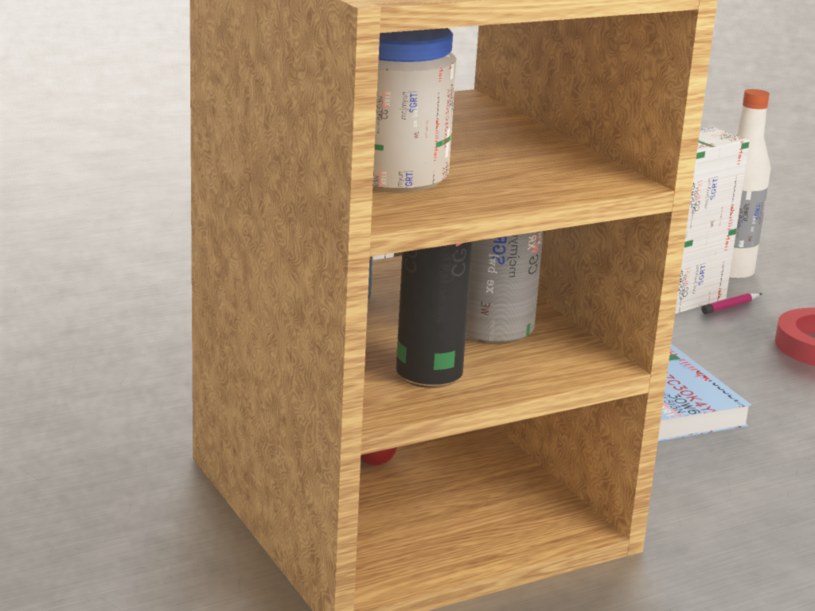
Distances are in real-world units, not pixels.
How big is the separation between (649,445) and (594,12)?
14.97 inches

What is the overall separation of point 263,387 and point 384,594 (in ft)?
0.63

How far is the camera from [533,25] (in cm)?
127.7

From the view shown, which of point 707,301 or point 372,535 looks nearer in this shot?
point 372,535

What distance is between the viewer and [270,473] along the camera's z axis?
121.4 centimetres

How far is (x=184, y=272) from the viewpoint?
1.79 m

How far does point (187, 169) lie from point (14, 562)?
1014 millimetres

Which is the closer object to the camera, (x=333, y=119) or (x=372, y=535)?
(x=333, y=119)

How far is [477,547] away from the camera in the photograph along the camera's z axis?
1.24 m

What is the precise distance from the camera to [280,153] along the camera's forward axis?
3.599 ft

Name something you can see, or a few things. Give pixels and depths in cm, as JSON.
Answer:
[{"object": "can", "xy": [433, 314], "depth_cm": 113.0}]

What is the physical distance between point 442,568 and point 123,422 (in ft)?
1.29

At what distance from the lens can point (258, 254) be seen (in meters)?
1.17

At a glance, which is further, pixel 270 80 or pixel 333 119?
pixel 270 80

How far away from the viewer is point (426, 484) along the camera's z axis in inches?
52.41

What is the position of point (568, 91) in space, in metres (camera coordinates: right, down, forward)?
(0.135, -0.178, 1.246)

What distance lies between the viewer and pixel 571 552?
1242mm

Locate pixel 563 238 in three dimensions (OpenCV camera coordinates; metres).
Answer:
(0.134, -0.058, 1.286)
